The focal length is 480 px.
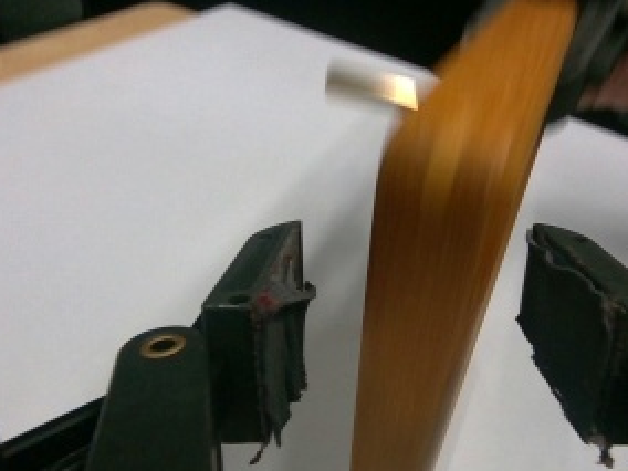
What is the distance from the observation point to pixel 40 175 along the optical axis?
319 millimetres

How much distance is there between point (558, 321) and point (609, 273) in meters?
0.013

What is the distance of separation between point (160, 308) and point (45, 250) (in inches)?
2.94

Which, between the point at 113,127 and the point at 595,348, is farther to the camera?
the point at 113,127

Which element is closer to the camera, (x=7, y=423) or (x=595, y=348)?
(x=595, y=348)

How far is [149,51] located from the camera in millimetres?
467

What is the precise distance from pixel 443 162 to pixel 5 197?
0.301 m

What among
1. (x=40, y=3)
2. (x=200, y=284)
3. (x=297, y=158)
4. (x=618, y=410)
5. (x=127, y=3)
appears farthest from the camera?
(x=40, y=3)

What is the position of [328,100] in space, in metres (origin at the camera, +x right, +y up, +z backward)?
(0.014, 0.123, -0.442)

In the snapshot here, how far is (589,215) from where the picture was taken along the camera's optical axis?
35.9 centimetres

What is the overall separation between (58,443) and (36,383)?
177 mm

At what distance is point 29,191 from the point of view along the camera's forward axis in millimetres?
306

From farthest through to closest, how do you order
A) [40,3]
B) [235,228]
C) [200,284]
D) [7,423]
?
[40,3]
[235,228]
[200,284]
[7,423]

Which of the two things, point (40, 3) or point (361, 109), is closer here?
point (361, 109)

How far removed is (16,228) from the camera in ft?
0.928

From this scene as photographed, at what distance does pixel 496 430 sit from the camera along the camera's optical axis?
0.215 metres

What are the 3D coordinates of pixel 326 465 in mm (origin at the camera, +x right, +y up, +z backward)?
(5, -96, -199)

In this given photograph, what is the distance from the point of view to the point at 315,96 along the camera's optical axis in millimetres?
444

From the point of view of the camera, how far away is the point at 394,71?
506 millimetres

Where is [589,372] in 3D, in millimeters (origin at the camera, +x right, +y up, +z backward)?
(47, -23, -75)

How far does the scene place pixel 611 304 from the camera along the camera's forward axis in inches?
2.76

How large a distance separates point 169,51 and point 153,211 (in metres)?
0.234

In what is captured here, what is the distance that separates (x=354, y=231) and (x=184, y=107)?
18.5cm
